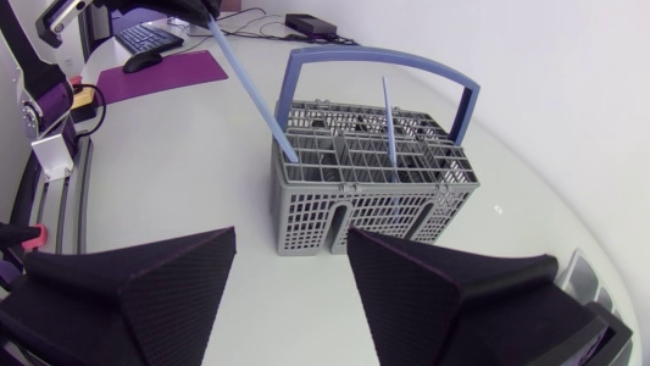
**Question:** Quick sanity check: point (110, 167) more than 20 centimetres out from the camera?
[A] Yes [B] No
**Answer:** A

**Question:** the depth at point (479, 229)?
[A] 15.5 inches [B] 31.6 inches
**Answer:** A

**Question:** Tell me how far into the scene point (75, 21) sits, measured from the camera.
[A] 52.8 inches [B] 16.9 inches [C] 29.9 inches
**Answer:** A

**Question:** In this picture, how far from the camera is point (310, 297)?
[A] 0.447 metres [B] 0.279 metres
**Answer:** B

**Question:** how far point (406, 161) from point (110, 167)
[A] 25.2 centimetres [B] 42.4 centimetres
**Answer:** B

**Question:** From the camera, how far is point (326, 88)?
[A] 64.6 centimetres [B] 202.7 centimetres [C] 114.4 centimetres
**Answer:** A

